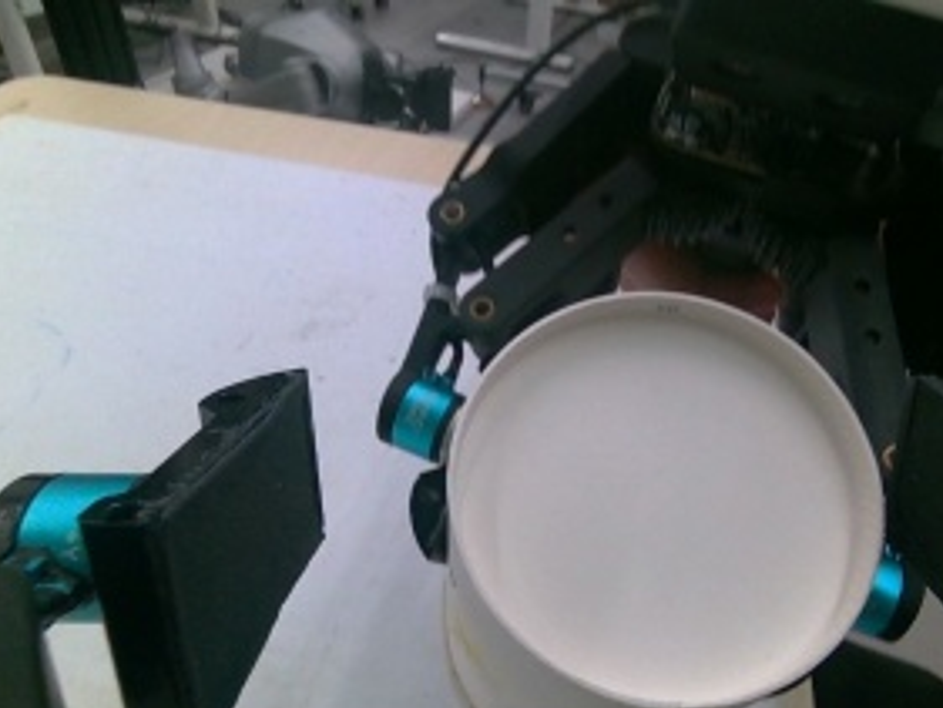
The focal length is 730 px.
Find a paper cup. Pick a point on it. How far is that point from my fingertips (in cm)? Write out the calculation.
Where the fingertips would meet: at (604, 442), depth ≈ 11.2 cm
Paper cup: at (669, 494), depth ≈ 8.3 cm
Ahead = object depth - fingertip depth = 8.3 - 11.2 = -2.9 cm
Right of the fingertips ≈ 0.5 cm
Down from the fingertips ≈ 0.4 cm
Straight-line distance = sqrt(ahead^2 + right^2 + down^2) = sqrt((-2.9)^2 + 0.5^2 + 0.4^2) = 3.0 cm
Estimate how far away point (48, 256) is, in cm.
36.9
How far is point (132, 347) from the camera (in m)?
0.324
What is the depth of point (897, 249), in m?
0.149
